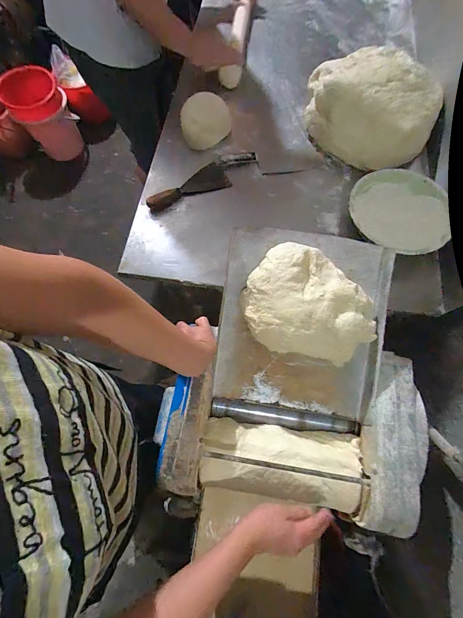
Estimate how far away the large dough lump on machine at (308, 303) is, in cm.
52.6
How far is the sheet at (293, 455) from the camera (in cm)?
53.1
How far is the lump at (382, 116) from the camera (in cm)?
71.5
